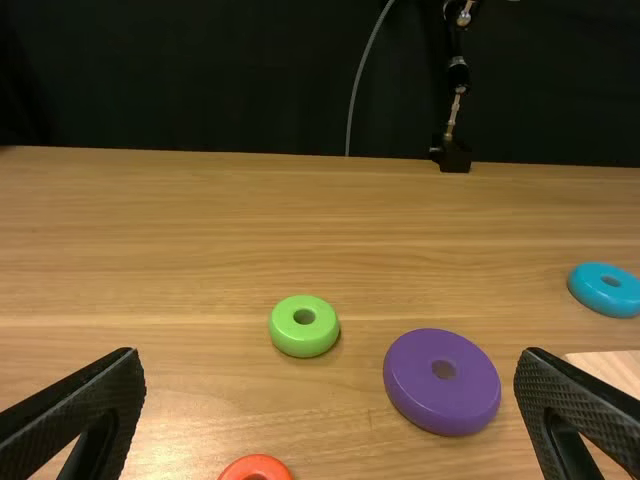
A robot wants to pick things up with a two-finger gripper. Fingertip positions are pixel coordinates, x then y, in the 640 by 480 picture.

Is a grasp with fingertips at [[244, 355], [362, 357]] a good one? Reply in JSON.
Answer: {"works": false, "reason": "slips"}

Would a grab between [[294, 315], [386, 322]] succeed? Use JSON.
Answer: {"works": false, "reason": "finger_hits_object"}

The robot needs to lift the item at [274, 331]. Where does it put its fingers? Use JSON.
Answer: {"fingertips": [[254, 329], [351, 334]]}

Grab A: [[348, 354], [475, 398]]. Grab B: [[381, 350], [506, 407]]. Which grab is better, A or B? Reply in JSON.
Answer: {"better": "B", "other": "finger_hits_object"}

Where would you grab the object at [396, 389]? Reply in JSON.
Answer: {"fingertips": [[377, 356], [505, 415]]}

